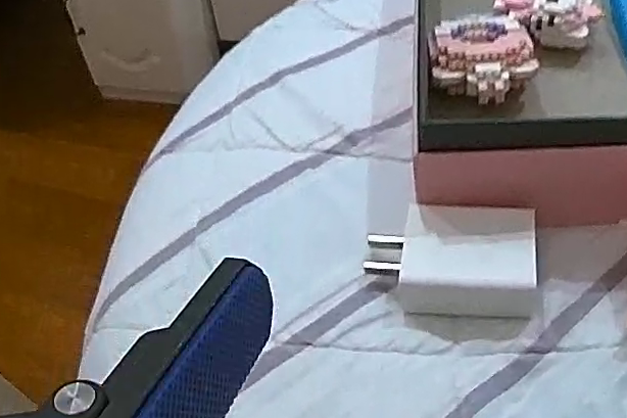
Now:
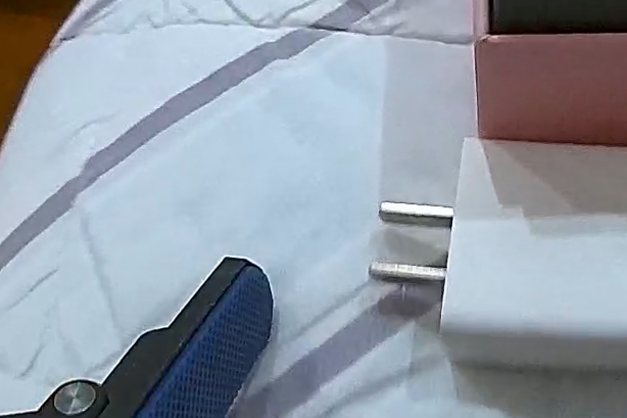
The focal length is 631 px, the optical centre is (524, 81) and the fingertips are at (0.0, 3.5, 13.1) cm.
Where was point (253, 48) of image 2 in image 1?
[293, 162]
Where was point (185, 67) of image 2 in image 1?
[252, 172]
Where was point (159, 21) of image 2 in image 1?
[231, 146]
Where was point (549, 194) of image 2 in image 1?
[449, 228]
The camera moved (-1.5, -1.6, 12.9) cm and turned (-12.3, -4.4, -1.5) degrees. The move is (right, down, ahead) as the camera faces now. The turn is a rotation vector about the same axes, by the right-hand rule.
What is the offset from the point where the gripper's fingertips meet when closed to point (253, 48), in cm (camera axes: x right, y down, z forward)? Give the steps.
In image 1: (293, 162)
Lens distortion: significant, but it mostly cancels in the depth
Without the rotation = (293, 162) rotated by (12.3, 4.4, 1.5) degrees = (347, 20)
Disparity in x = 347 − 253 = 94 px
Pixels from centre = 347 − 524 = -177 px
Depth = (focal length × move right − pixels from centre × move ahead) ÷ disparity = (631 × (-1.5) − (-177) × 12.9) ÷ 94 = (-946.5 − (-2283.3)) ÷ 94 = 1336.8 ÷ 94 = 14.2 cm
Right of the camera ≈ -6.5 cm
Down from the camera ≈ -0.8 cm
Offset = (right, down, depth) − fingertips = (-6.5, -0.8, 14.2) − (0.0, 3.5, 13.1) = (-6.5, -4.3, 1.1) cm
If I closed now, would that point be between the fingertips? no
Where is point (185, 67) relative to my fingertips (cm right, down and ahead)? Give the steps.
In image 1: (252, 172)
Lens distortion: significant, but it mostly cancels in the depth
Without the rotation = (252, 172) rotated by (12.3, 4.4, 1.5) degrees = (309, 29)
Disparity in x = 309 − 185 = 124 px
Pixels from centre = 309 − 524 = -215 px
Depth = (focal length × move right − pixels from centre × move ahead) ÷ disparity = (631 × (-1.5) − (-215) × 12.9) ÷ 124 = (-946.5 − (-2773.5)) ÷ 124 = 1827 ÷ 124 = 14.7 cm
Right of the camera ≈ -8.8 cm
Down from the camera ≈ -0.4 cm
Offset = (right, down, depth) − fingertips = (-8.8, -0.4, 14.7) − (0.0, 3.5, 13.1) = (-8.8, -3.9, 1.6) cm
If I closed now, would that point be between the fingertips? no
